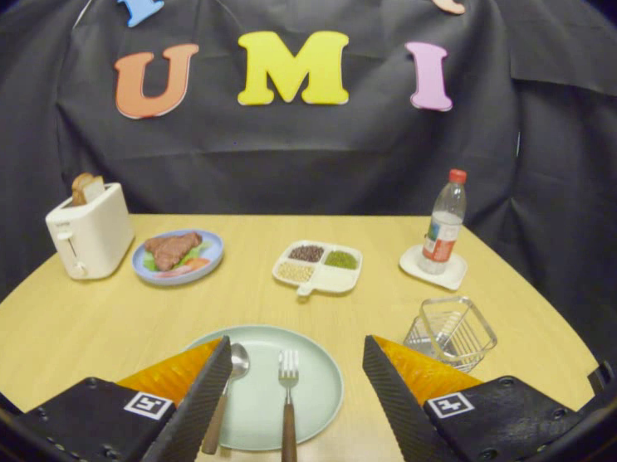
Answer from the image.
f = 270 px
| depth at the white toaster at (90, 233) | 36.3 centimetres |
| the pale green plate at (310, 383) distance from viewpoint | 26.5 centimetres |
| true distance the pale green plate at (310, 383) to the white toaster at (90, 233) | 45.6 centimetres |
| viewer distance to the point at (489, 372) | 24.2 centimetres |
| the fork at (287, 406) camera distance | 23.0 centimetres |
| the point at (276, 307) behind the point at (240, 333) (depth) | 8.7 centimetres |
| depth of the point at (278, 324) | 37.1 centimetres |
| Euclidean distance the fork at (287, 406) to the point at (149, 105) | 97.2 centimetres |
